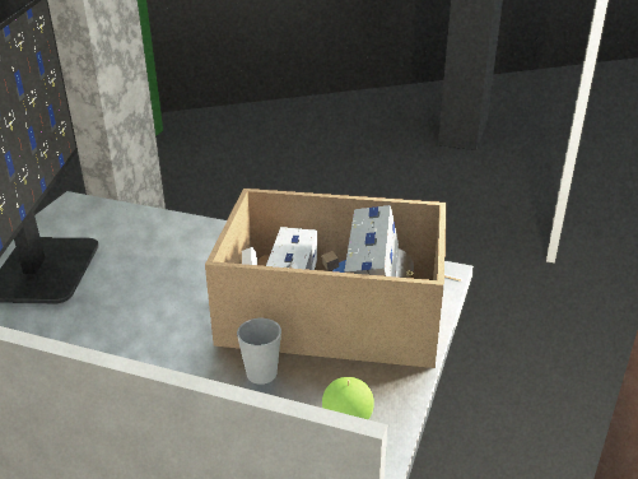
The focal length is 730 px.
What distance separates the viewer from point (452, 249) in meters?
2.85

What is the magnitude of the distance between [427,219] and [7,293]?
80.1 cm

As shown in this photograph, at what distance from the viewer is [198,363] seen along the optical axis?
4.034ft

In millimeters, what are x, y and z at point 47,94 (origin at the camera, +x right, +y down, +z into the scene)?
(-539, -287, 1461)

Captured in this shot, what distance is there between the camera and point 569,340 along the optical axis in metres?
2.38

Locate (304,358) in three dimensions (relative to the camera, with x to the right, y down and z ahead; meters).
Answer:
(-0.023, 0.202, 1.239)

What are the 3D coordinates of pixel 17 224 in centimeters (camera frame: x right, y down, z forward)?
(-54.7, -2.6, 133.1)

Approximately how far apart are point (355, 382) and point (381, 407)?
3.33 inches

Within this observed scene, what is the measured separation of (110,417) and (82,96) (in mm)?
1895

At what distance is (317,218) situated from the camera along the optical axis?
1.39 m

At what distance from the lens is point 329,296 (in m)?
1.17

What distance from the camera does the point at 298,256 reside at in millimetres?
1312

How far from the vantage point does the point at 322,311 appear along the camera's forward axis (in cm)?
119.1

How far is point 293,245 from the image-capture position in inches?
52.84

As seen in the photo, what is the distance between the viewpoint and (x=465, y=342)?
7.804 feet

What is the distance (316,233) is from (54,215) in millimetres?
649

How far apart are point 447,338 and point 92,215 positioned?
2.787ft

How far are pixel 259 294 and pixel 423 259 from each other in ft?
1.21
